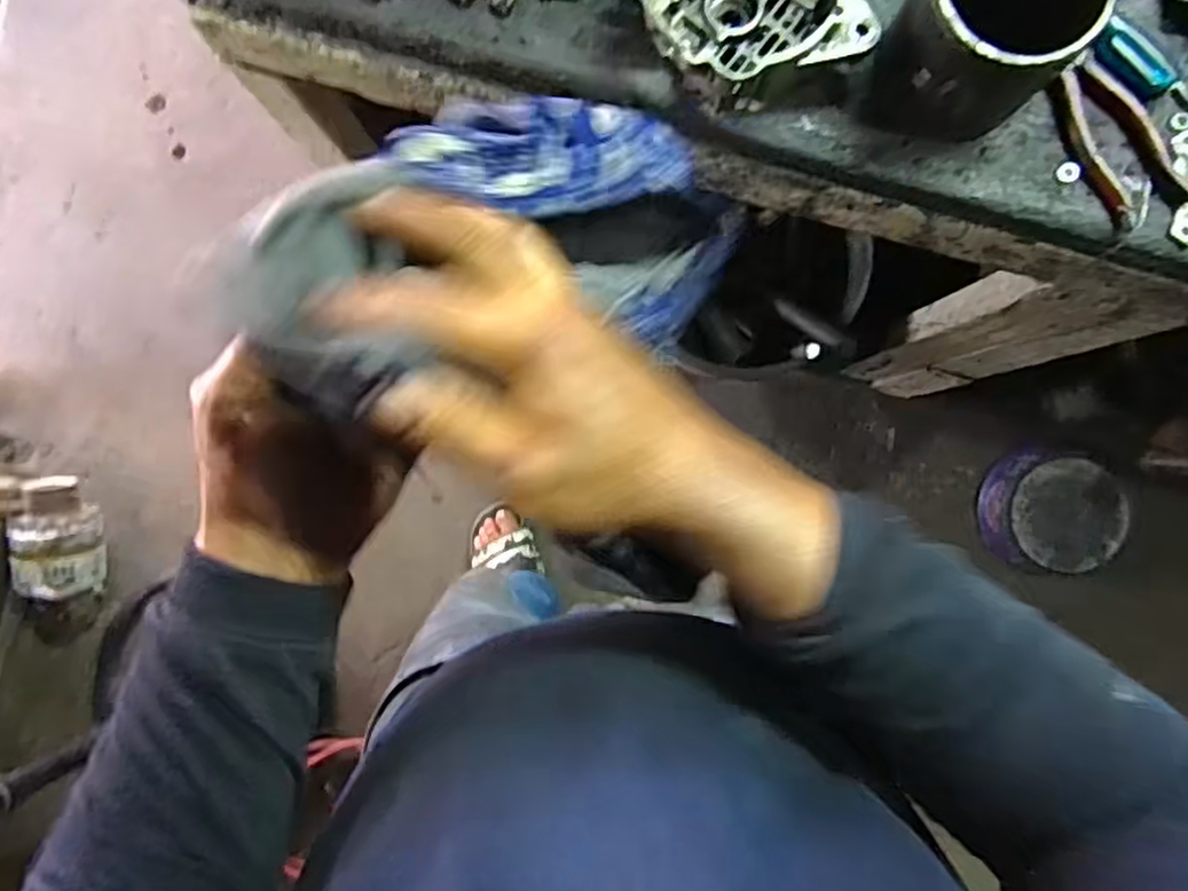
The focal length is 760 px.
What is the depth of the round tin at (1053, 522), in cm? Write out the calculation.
Endpoints: (975, 514), (1132, 514)
Physical span ~ 27.0 cm
Span in the image = 1132 - 975 = 157 px
Distance from the camera = focal length * physical span / span in the image = 760 * 27.0 / 157 = 130.7 cm
